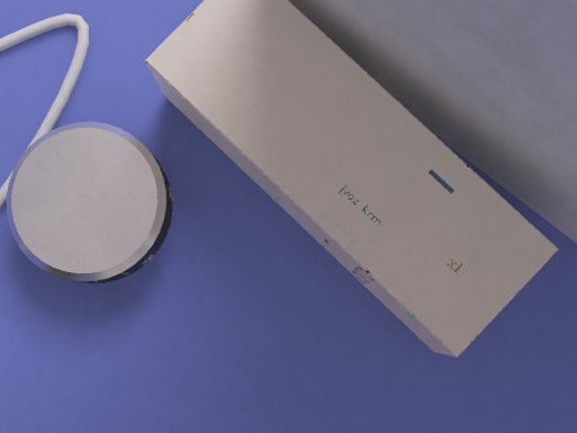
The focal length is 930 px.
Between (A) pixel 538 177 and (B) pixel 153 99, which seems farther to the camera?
(B) pixel 153 99

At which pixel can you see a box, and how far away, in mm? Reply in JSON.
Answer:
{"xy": [348, 162], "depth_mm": 446}

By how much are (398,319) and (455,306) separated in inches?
3.01

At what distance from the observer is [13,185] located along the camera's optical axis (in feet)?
1.592

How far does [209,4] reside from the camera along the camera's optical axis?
17.92 inches

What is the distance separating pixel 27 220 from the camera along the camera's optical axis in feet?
1.585

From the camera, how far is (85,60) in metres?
0.528

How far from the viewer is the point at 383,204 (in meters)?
0.444

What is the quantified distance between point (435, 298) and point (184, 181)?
0.162 m

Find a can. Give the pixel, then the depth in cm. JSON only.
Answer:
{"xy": [89, 203], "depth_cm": 48.4}

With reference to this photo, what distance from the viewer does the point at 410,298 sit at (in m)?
0.439

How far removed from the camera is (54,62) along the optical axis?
0.528m

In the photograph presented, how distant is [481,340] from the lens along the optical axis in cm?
51.0

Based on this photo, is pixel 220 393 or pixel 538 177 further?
pixel 220 393

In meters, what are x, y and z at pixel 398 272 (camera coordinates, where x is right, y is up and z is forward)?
(0.052, -0.026, 0.440)

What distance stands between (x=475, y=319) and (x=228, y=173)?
0.164 metres

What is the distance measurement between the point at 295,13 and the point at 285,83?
0.035 metres

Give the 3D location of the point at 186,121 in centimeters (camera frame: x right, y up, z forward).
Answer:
(-5.7, 5.4, 52.4)

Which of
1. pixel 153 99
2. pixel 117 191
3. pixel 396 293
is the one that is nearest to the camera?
pixel 396 293
